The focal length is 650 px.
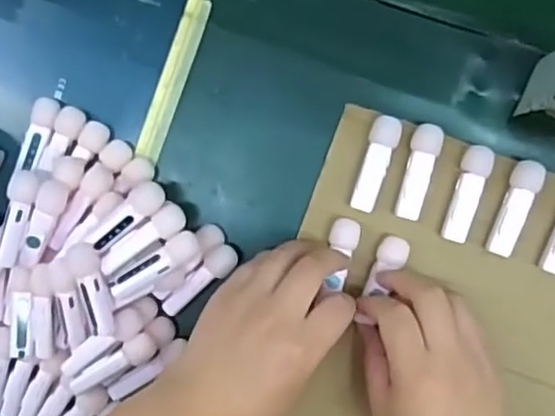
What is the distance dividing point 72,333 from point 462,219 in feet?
0.893

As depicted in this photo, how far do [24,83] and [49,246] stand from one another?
0.122 meters

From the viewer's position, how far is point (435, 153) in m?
0.437

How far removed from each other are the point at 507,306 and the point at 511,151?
0.105 meters

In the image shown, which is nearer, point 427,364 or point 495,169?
point 427,364

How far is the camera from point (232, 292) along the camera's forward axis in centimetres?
40.6

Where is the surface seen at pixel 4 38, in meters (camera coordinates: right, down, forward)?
(-0.196, -0.122, 0.457)

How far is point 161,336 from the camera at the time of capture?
0.451 m

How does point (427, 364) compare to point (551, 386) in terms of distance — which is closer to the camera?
point (427, 364)

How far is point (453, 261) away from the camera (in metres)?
0.453

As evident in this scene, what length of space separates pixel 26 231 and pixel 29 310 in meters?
0.057

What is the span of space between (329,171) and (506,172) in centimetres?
11.7

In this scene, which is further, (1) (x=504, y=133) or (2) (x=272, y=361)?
(1) (x=504, y=133)

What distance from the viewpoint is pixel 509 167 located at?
44.8cm

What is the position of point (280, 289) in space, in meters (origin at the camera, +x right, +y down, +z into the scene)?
(0.002, 0.049, 0.394)

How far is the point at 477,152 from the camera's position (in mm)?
437

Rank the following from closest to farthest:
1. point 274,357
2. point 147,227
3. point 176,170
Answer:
point 274,357 → point 147,227 → point 176,170

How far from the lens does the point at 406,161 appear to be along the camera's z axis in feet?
1.460

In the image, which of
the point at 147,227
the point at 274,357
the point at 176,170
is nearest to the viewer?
the point at 274,357

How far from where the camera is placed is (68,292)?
0.420m

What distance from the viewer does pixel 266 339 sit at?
0.381 meters

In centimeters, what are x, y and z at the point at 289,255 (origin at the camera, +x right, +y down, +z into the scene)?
(0.7, 3.0, 41.0)

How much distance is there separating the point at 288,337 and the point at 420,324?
80mm
